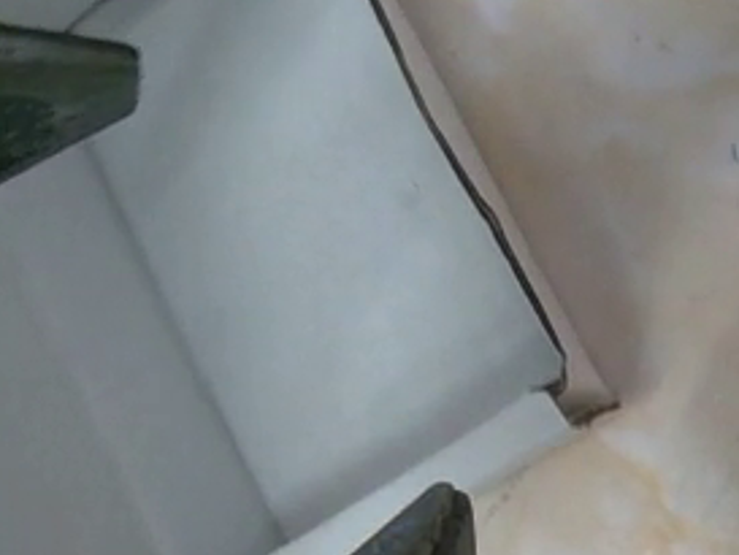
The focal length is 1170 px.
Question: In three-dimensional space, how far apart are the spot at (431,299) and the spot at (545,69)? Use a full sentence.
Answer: A straight line from the spot at (431,299) to the spot at (545,69) would be 1.9in long.

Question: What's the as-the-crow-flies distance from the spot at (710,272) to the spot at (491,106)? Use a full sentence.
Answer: The actual distance between the spot at (710,272) and the spot at (491,106) is close to 2.0in.

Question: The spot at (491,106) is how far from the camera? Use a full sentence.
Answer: In this image, the depth of the spot at (491,106) is roughly 8.4in.

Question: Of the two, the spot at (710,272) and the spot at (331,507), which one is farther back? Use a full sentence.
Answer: Checking the spot at (710,272) against the spot at (331,507), the farther from the camera turns out to be the spot at (331,507).

